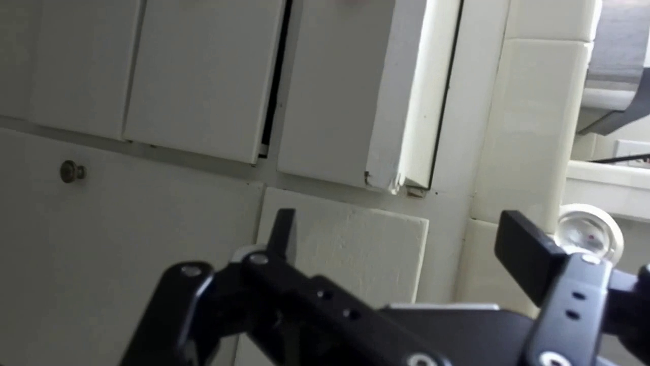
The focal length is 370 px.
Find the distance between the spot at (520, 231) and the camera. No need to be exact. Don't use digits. fourteen centimetres
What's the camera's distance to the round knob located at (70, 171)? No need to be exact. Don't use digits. fifty-three centimetres
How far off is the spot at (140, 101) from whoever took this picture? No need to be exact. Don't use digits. forty-nine centimetres
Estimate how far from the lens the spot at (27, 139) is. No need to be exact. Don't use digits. fifty-seven centimetres
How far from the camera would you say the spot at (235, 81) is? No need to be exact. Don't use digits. forty-three centimetres
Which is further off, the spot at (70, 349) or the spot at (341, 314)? the spot at (70, 349)
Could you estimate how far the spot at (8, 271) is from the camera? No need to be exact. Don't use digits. fifty-nine centimetres
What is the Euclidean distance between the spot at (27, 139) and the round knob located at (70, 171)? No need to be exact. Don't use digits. twelve centimetres
